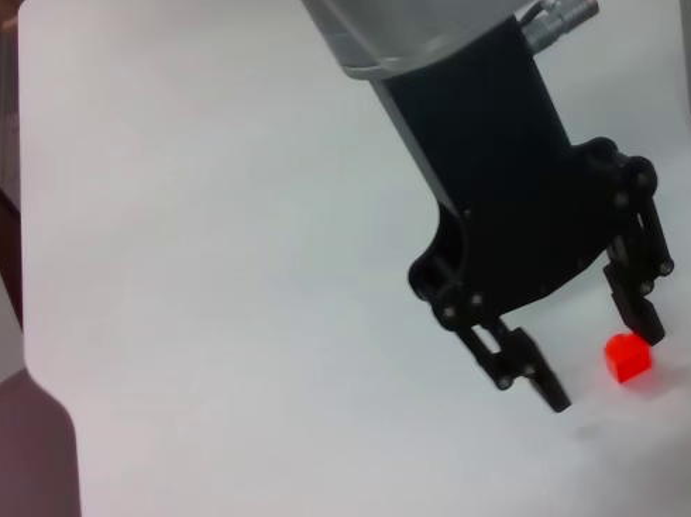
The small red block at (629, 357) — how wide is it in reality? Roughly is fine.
0.02 m
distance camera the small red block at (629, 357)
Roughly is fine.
0.34 m
